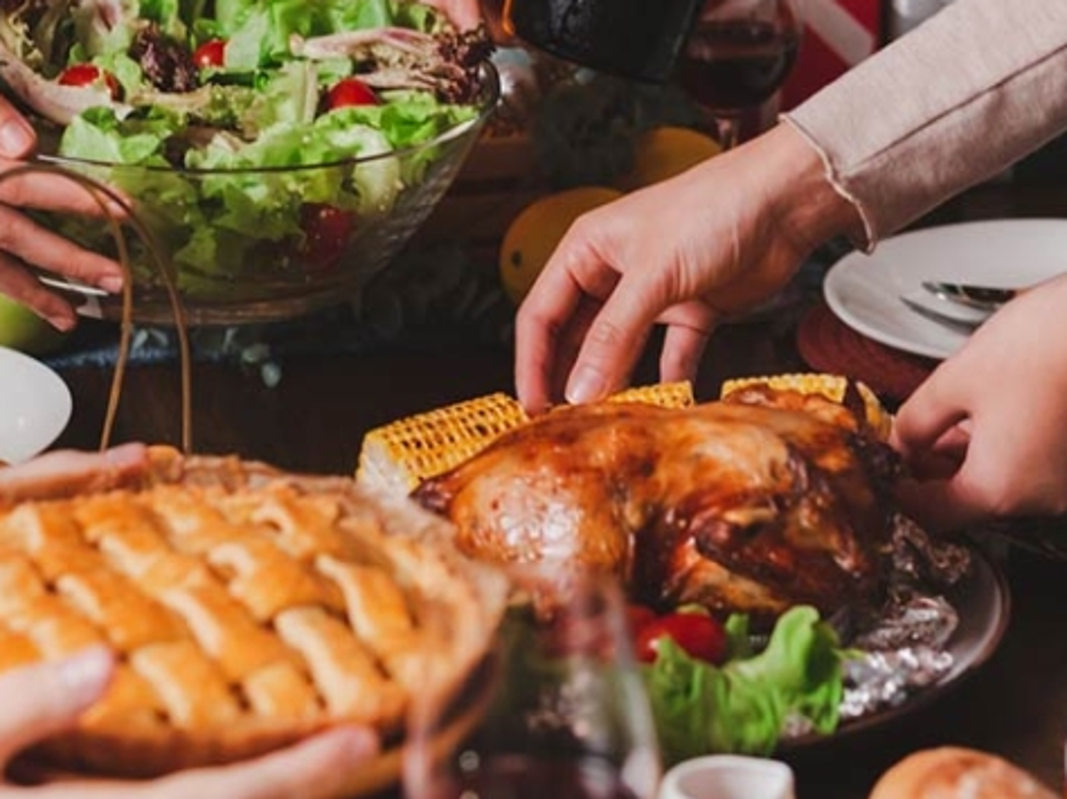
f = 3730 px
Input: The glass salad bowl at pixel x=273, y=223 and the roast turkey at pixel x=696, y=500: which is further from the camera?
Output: the glass salad bowl
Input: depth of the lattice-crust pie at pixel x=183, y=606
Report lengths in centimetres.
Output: 131.9 centimetres
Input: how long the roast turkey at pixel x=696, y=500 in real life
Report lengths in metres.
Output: 0.209 metres
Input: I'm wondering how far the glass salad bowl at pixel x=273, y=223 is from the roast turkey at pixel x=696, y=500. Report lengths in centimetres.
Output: 37.6 centimetres
